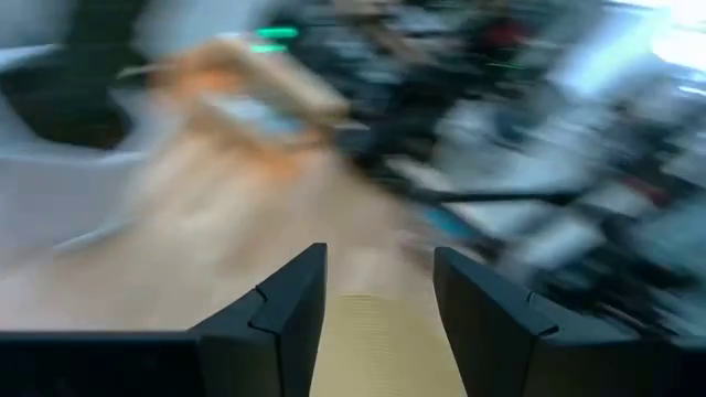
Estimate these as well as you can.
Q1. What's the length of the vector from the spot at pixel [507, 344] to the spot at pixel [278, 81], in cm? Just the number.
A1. 69.4

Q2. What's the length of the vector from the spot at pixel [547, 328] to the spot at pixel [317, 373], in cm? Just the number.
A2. 40.0

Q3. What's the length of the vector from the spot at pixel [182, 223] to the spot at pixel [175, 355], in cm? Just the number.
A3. 44.2

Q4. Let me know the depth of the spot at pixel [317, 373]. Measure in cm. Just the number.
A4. 41.1

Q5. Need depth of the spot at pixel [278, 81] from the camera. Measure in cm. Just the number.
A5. 68.6

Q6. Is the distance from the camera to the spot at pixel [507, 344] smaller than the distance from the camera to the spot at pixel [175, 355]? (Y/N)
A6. N

